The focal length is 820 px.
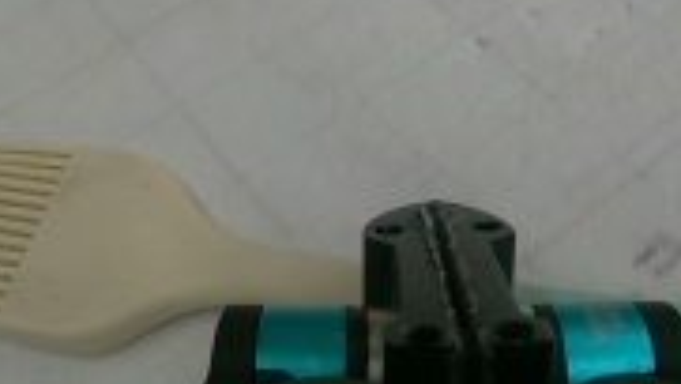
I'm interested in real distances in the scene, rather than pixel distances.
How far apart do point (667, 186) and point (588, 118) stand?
17mm

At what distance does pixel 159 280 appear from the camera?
12.3 centimetres

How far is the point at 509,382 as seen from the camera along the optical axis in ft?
0.234

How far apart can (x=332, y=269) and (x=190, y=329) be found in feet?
0.074

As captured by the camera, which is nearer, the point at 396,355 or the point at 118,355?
the point at 396,355

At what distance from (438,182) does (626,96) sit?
0.034 metres

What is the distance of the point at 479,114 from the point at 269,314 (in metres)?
0.062

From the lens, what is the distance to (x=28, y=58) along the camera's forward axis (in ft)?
0.499

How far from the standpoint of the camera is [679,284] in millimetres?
113

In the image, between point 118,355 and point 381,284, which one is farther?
point 118,355

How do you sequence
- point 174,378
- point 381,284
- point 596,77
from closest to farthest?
point 381,284
point 174,378
point 596,77

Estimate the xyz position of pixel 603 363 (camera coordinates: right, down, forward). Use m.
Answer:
(0.025, 0.016, 0.076)

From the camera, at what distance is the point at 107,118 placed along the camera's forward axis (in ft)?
0.466

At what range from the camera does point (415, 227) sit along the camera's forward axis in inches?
3.73

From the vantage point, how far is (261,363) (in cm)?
8.1

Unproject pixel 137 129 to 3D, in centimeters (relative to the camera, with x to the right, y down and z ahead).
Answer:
(-3.4, -1.0, 14.0)

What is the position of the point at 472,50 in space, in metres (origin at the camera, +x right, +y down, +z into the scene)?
(0.022, -0.024, 0.141)

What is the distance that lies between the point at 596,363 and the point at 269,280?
57 millimetres

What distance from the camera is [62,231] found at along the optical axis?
13.0 cm

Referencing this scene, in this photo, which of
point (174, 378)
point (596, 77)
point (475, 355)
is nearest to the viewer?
point (475, 355)

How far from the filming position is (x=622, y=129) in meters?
0.129

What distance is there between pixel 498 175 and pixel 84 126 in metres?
0.071

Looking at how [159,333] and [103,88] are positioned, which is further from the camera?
[103,88]
